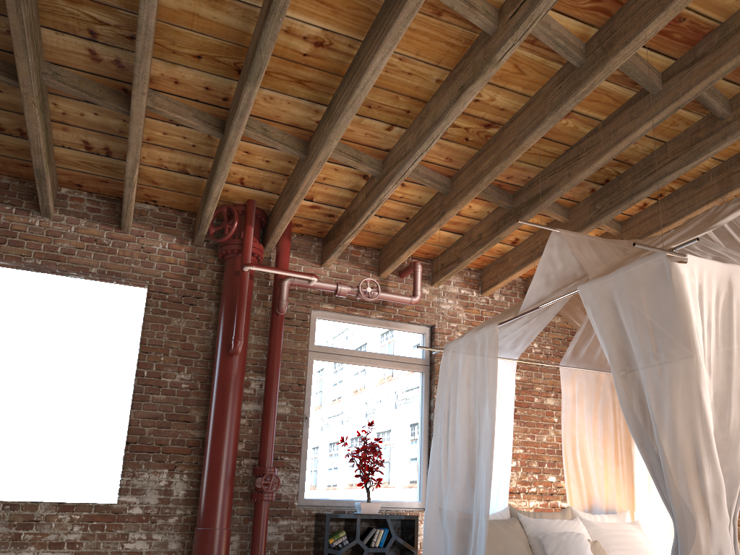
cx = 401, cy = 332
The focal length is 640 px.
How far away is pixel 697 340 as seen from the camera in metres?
2.80

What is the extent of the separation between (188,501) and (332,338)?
1.90 metres

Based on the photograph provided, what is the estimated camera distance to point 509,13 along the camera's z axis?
333 cm

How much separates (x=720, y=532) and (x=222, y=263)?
4426 millimetres

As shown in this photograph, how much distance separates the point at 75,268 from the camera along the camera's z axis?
514 cm

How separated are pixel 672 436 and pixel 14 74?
4.21 meters

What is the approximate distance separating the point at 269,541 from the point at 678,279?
3.89m

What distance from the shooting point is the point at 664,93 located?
3.86m

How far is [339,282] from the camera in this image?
608cm

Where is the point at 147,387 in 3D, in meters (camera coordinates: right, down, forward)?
(-2.06, 0.45, 5.16)

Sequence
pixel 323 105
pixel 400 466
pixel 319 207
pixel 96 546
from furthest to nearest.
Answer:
pixel 400 466, pixel 319 207, pixel 96 546, pixel 323 105

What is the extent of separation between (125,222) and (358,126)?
7.15ft

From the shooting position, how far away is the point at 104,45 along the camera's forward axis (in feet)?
12.2

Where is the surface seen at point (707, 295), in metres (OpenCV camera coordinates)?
(1.43, -0.18, 2.98)

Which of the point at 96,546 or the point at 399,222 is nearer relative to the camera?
the point at 96,546

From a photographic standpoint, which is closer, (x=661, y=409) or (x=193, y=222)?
(x=661, y=409)

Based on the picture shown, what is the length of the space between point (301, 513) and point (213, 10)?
385 centimetres

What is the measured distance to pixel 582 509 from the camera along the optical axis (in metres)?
5.13

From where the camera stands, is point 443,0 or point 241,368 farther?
point 241,368

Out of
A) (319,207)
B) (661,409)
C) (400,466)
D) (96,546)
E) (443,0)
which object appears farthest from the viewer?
(400,466)

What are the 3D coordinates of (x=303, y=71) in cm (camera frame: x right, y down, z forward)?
(-61, -160, 391)

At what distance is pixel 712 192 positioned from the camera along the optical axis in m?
4.88

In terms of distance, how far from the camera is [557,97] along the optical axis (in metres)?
3.86
